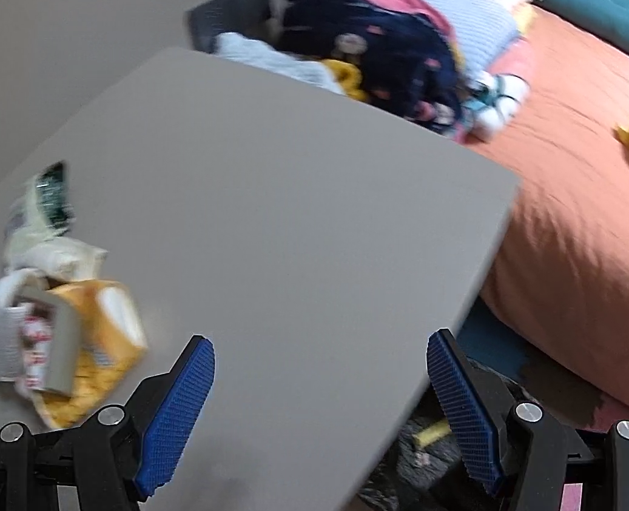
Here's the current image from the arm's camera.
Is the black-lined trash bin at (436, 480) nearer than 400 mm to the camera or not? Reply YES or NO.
NO.
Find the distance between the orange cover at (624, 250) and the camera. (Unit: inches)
22.8 in.
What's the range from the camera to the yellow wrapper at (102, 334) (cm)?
19.3 cm.
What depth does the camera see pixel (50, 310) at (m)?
0.185 m.
